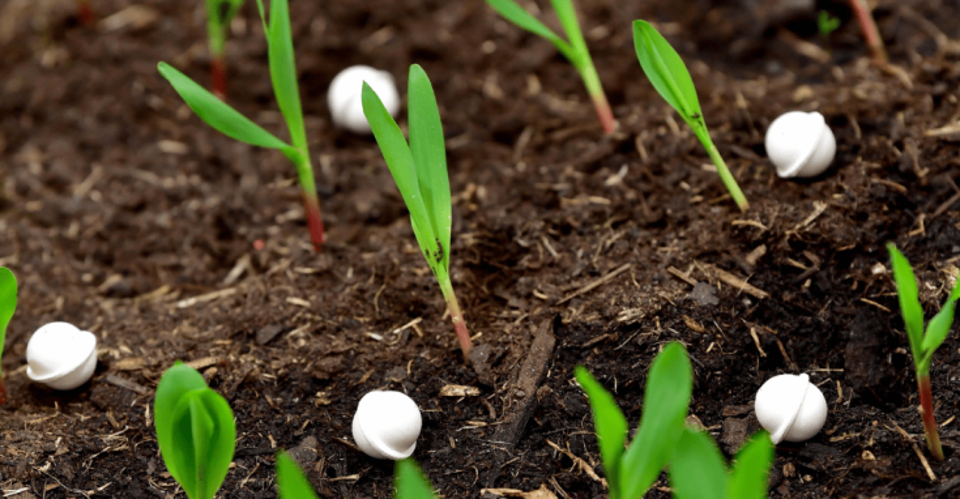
how far is the reddish plant stem located at x=929, y=417 from the green seedling located at x=422, y=179 in real life
A. 15cm B. 30cm
Answer: A. 15cm
Could you tell me how far apart the narrow pointed leaf located at x=431, y=158 and the white capsule located at x=60, y=355 really are?
A. 112cm B. 26cm C. 53cm D. 12cm
Answer: D. 12cm
how far between the spot at pixel x=648, y=217 and the green stem located at x=310, y=199
A. 48cm B. 11cm C. 23cm
Answer: B. 11cm
What's the distance from my viewpoint to the reddish plant stem located at x=929, y=417?
A. 32cm B. 45cm
Answer: A. 32cm
How far off is the green stem located at x=310, y=199 from whoever took this picture?
A. 41cm B. 5cm C. 20cm D. 10cm
Answer: A. 41cm
